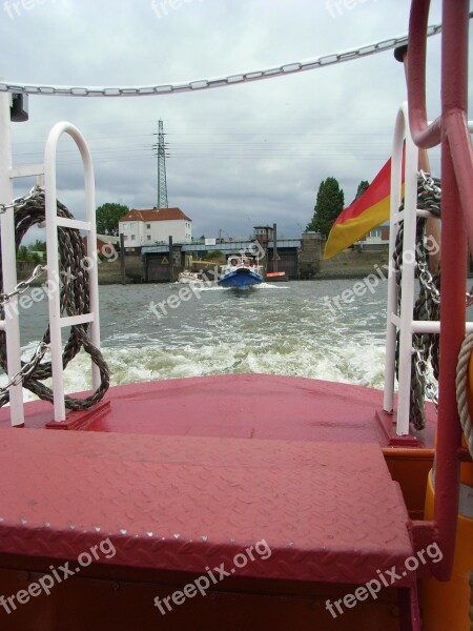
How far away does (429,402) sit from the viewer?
10.2 ft

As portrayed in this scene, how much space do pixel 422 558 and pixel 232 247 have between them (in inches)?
2420

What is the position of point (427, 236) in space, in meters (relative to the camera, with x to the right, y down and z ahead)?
(1.05, -0.44, 2.63)

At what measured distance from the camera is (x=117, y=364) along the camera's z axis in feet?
24.9

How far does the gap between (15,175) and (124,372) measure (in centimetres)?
522

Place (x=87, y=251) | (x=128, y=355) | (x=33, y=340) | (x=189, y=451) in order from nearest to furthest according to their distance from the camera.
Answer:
(x=189, y=451)
(x=87, y=251)
(x=128, y=355)
(x=33, y=340)

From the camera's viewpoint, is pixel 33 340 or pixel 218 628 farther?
pixel 33 340

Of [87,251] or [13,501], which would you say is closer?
[13,501]

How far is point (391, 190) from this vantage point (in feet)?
6.87

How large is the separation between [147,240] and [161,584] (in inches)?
2793

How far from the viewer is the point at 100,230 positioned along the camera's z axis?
2655 inches

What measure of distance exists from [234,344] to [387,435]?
779 centimetres

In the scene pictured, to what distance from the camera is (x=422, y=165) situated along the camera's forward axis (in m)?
2.83

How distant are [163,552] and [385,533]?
0.49 m

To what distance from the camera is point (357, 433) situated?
7.06 ft

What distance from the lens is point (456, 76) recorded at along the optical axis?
2.96 ft

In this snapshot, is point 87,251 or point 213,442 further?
point 87,251

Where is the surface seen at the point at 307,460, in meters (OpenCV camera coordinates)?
(0.22, 0.45, 1.48)

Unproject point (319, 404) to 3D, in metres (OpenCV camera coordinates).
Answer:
(0.48, 0.51, 2.75)

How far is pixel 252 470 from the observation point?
1.38 m

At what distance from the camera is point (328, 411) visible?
8.47ft

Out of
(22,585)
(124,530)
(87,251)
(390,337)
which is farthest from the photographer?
(87,251)

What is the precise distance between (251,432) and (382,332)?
9.75 metres
